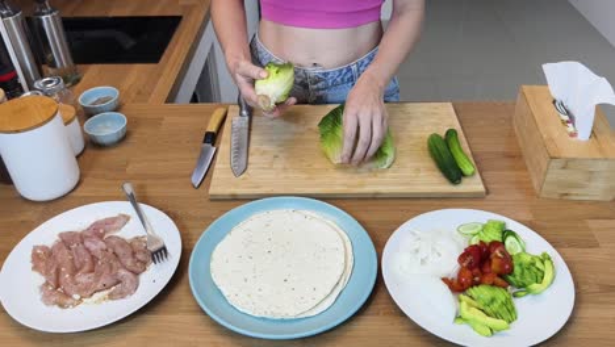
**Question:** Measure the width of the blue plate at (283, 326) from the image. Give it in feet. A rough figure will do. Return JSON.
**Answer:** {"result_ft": 1}

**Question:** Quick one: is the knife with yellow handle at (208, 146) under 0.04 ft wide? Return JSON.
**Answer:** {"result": false}

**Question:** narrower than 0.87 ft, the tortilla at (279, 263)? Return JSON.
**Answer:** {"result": true}

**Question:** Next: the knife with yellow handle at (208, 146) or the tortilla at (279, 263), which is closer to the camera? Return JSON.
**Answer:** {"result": "tortilla"}

